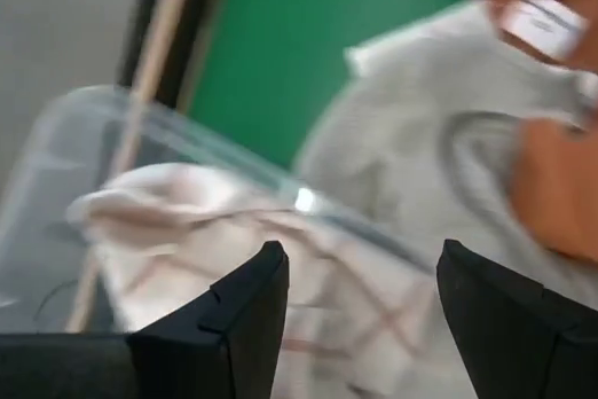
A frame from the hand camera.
Prompt: If this photo were mirrored left to right, would the white tag at pixel (539, 20) end up on the right half?
Response: No

Prompt: After flipping this image so top swaps with bottom, is the white tag at pixel (539, 20) on the left or right?
Response: Right

